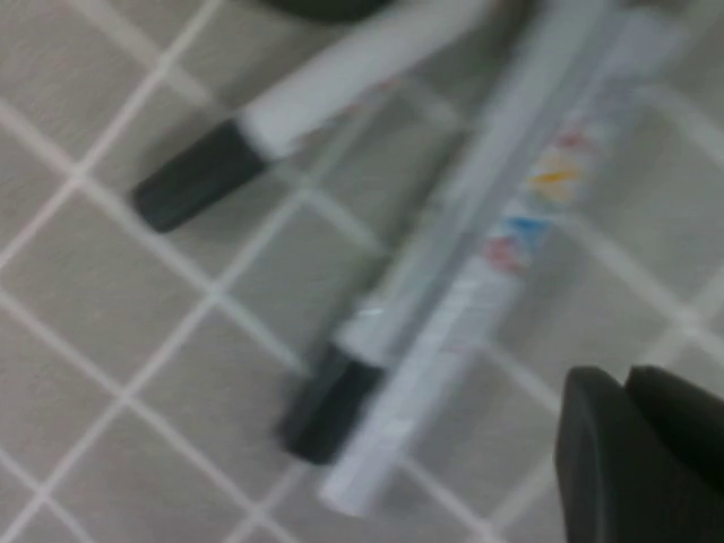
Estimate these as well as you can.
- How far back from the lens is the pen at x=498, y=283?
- 180 millimeters
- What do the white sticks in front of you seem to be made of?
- They look like they are made of plastic.
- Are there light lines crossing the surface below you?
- Yes, there are.
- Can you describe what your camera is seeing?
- A blurry close-up shows two white marker-like sticks with black ends and a pale strip with colourful marks lying on a grey surface with a grid of light lines, with a dark shape at the lower right.
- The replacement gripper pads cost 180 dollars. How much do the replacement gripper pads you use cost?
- 180 dollars
